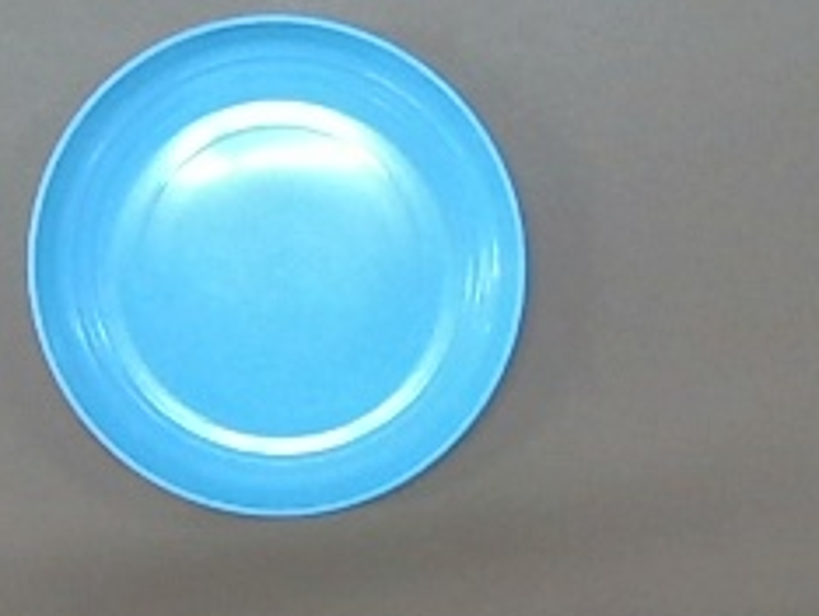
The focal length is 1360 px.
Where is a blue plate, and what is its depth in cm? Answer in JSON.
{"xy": [278, 232], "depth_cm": 55.3}
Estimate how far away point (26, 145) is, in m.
0.55
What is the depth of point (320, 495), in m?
0.56
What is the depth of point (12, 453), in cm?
57.5
